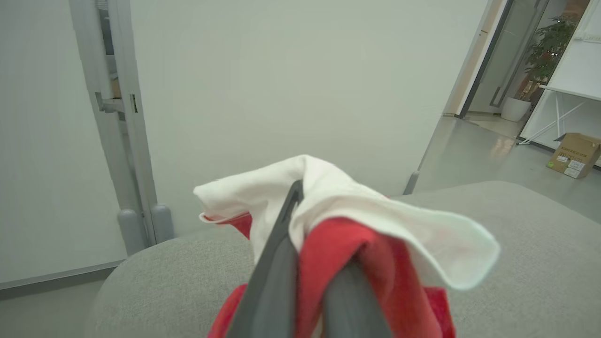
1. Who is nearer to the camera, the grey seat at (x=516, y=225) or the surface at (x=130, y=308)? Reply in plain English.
In the depth comparison of the grey seat at (x=516, y=225) and the surface at (x=130, y=308), the closer one is the surface at (x=130, y=308).
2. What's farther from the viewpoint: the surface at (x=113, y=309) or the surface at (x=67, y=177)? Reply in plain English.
Of the surface at (x=113, y=309) and the surface at (x=67, y=177), the one with the larger depth is the surface at (x=67, y=177).
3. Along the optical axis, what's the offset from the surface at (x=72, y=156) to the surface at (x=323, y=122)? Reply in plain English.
The distance from the camera to the surface at (x=323, y=122) minus the distance to the surface at (x=72, y=156) comes out to 21.8 cm.
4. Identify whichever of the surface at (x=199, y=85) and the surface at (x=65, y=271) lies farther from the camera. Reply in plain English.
Comparing the surface at (x=199, y=85) with the surface at (x=65, y=271), the object at greater depth is the surface at (x=65, y=271).
